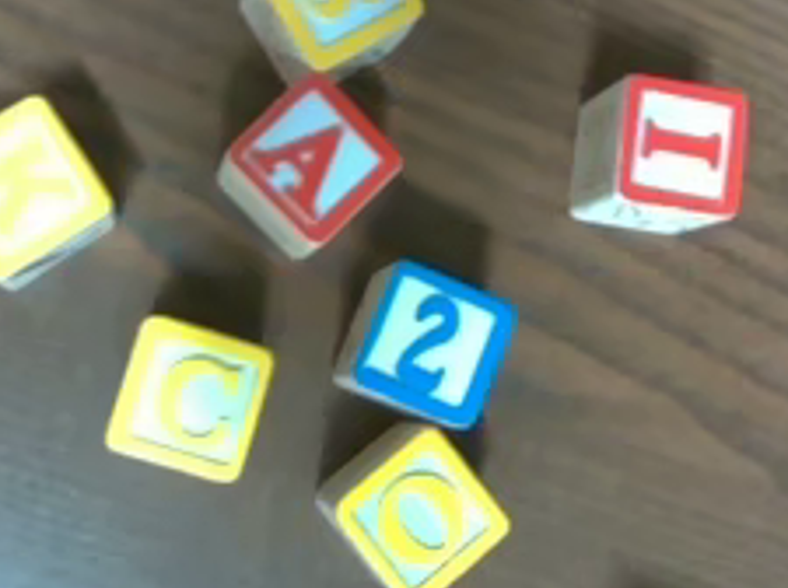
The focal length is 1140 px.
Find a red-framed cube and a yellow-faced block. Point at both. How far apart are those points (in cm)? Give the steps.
Red-framed cube: pixel (313, 162), depth ≈ 25.2 cm
Yellow-faced block: pixel (197, 379), depth ≈ 24.5 cm
Difference across the image ≈ 5.3 cm
Depth difference = 25.2 − 24.5 = 0.7 cm
Total distance = √(difference across the image² + depth difference²) = √(5.3² + 0.7²) = 5.3 cm
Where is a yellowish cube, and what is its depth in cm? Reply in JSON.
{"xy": [8, 180], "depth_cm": 24.2}
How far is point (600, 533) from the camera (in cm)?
28.6
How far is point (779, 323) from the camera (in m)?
0.297
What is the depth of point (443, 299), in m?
0.254
